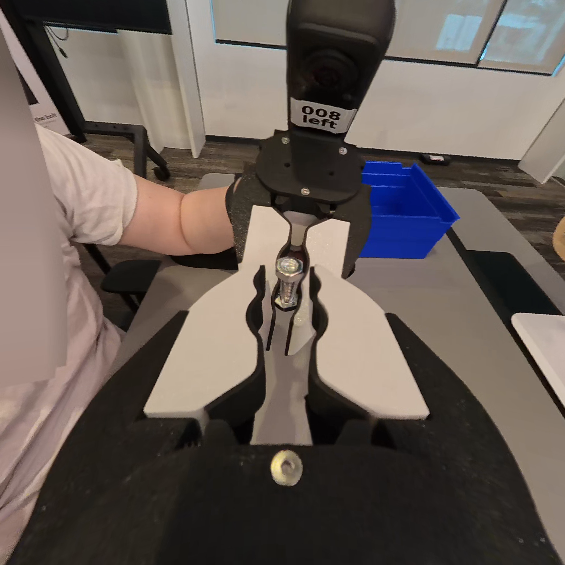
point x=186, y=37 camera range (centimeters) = 206
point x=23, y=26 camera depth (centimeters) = 49
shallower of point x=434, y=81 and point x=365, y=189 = point x=365, y=189
